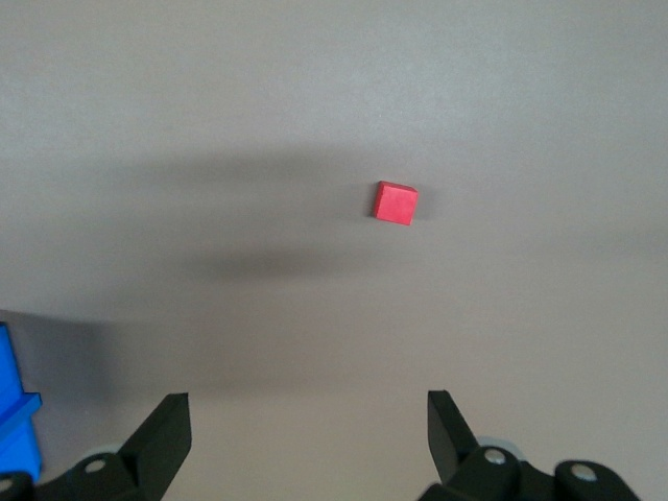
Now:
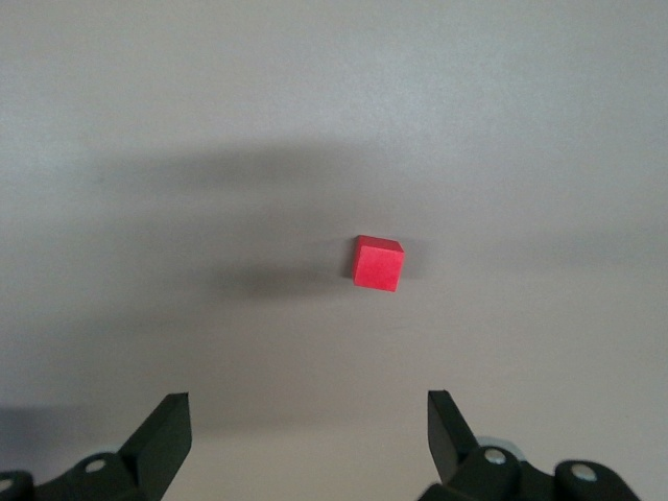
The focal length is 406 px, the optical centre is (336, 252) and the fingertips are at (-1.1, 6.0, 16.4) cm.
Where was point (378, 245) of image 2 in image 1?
[396, 187]
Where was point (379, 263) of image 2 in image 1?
[396, 200]
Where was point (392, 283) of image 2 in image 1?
[408, 218]
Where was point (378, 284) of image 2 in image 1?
[395, 218]
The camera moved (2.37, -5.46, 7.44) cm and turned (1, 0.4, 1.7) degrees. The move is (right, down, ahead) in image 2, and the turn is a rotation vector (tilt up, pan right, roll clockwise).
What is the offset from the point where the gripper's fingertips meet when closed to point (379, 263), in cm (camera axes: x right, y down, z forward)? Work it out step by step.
In image 1: (396, 200)
Lens distortion: small
With the camera's turn undone = (396, 200) rotated by (-1, -0.4, -1.7) degrees = (392, 206)
Parallax in y = 206 - 263 = -57 px
Pixels from centre = 206 - 252 = -46 px
Depth = (focal length × move down - pixels from centre × move ahead) / parallax = (406 × (-5.46) - (-46) × 7.44) / (-57) = (-2216.76 - (-342.24)) / (-57) = -1874.52 / (-57) = 32.9 cm
Right of the camera = (x - centre x) × depth / focal length = (379 - 336) × 32.9 / 406 = 3.5 cm
Down from the camera = (y - centre y) × depth / focal length = (263 - 252) × 32.9 / 406 = 0.9 cm
From the fingertips = (right, down, depth) - fingertips = (3.5, 0.9, 32.9) - (-1.1, 6.0, 16.4) = (4.6, -5.1, 16.5) cm
Would closing now pinch that exact spot? no
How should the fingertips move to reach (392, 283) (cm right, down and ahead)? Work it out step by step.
In image 1: (408, 218)
Lens distortion: small
With the camera's turn undone = (408, 218) rotated by (-1, -0.4, -1.7) degrees = (404, 223)
Parallax in y = 223 - 283 = -60 px
Pixels from centre = 223 - 252 = -29 px
Depth = (focal length × move down - pixels from centre × move ahead) / parallax = (406 × (-5.46) - (-29) × 7.44) / (-60) = (-2216.76 - (-215.76)) / (-60) = -2001 / (-60) = 33.4 cm
Right of the camera = (x - centre x) × depth / focal length = (392 - 336) × 33.4 / 406 = 4.6 cm
Down from the camera = (y - centre y) × depth / focal length = (283 - 252) × 33.4 / 406 = 2.6 cm
From the fingertips = (right, down, depth) - fingertips = (4.6, 2.6, 33.4) - (-1.1, 6.0, 16.4) = (5.7, -3.4, 17.0) cm
Would closing now pinch that exact spot? no
